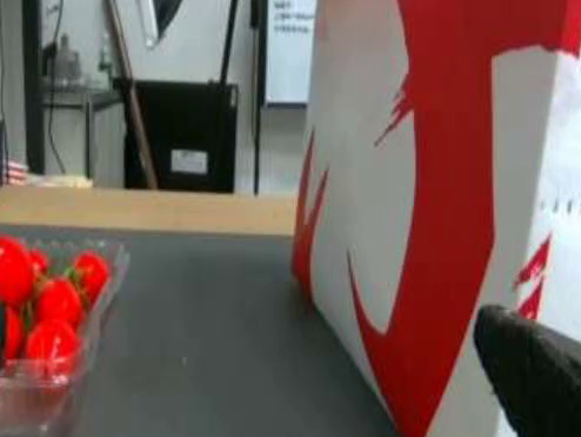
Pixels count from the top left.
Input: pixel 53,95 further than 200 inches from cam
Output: no
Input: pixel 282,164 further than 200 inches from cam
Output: no
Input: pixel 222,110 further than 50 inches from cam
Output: yes
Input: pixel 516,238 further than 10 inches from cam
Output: no
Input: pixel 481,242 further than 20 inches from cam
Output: no
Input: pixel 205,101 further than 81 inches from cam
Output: yes
